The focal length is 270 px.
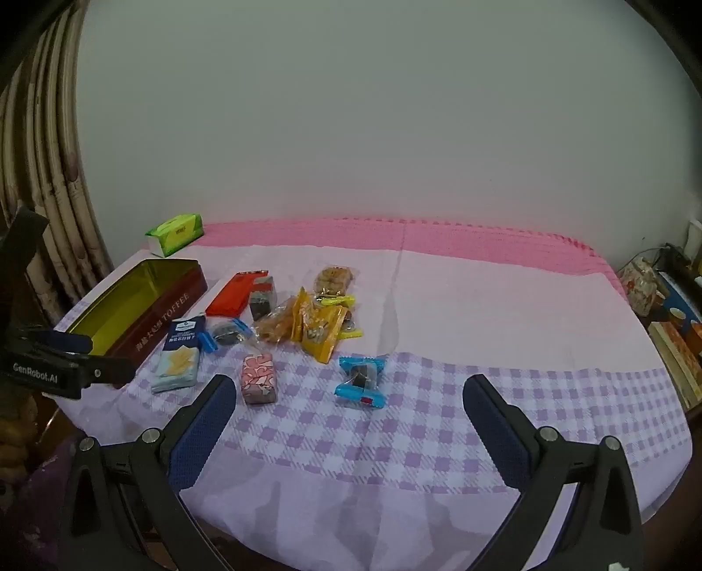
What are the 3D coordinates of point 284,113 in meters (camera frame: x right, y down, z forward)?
(-0.143, -0.406, 0.483)

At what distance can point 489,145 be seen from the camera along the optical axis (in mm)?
445

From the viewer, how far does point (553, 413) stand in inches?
7.74

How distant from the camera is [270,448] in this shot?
7.83 inches

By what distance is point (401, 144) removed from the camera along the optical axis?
0.489 metres

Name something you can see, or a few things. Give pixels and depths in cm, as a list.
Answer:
- red packet (239, 291): 37.5 cm
- blue-wrapped sweet (360, 380): 23.6 cm
- green tissue pack (175, 232): 53.7 cm
- blue cracker pack (180, 356): 26.6 cm
- checked cloth (437, 410): 22.3 cm
- yellow bag (320, 327): 28.5 cm

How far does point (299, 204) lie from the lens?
2.010 feet

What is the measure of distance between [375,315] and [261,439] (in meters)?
0.199

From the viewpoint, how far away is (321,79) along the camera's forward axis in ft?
1.400

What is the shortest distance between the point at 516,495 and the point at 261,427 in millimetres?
230

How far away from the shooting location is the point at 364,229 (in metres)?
0.549

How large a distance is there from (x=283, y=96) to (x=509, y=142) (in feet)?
1.626

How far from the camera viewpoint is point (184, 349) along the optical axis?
274 millimetres

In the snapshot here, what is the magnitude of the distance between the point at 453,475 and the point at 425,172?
540 mm

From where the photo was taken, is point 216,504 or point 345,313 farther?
point 345,313

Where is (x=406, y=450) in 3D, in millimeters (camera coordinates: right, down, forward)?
(45, 123, 191)

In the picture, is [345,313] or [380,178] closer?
[345,313]

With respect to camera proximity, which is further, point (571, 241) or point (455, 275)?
point (571, 241)
